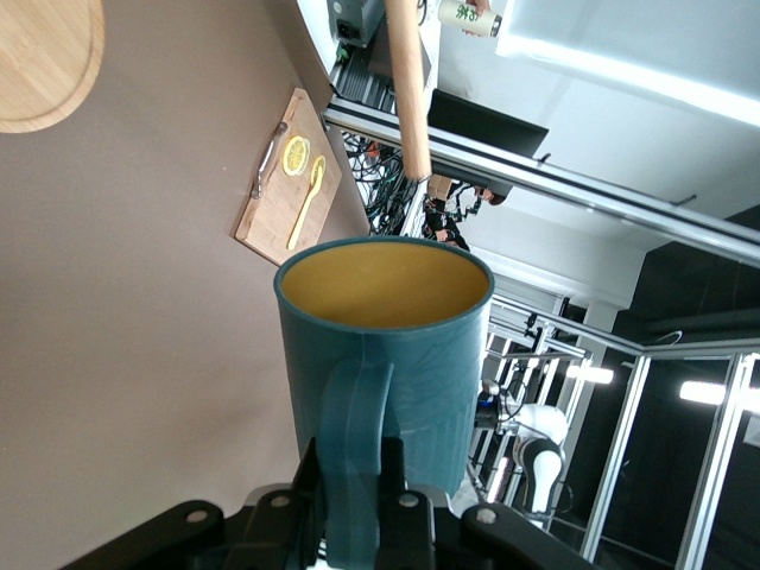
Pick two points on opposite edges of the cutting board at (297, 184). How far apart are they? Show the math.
Physical size ≈ 23.9 cm
Opposite edges: (268, 258), (321, 125)
Size in pixels = √((321 - 268)² + (258 - 125)²) = 143 px
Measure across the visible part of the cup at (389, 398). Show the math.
Physical size ≈ 6.5 cm
Opposite edges: (294, 412), (477, 386)
Size in pixels = √((477 - 294)² + (412 - 386)²) = 185 px
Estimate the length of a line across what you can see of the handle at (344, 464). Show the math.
Physical size ≈ 1.6 cm
Opposite edges: (320, 462), (380, 467)
Size in pixels = √((380 - 320)² + (467 - 462)²) = 60 px
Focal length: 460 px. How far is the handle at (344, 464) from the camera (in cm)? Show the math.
Distance = focal length · physical size / size in pixels = 460 · 1.6 / 60 = 12.3 cm
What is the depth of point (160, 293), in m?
0.516
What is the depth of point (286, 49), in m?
0.603
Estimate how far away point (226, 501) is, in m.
1.040
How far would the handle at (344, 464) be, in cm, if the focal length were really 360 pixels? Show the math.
Distance = focal length · physical size / size in pixels = 360 · 1.6 / 60 = 9.6 cm
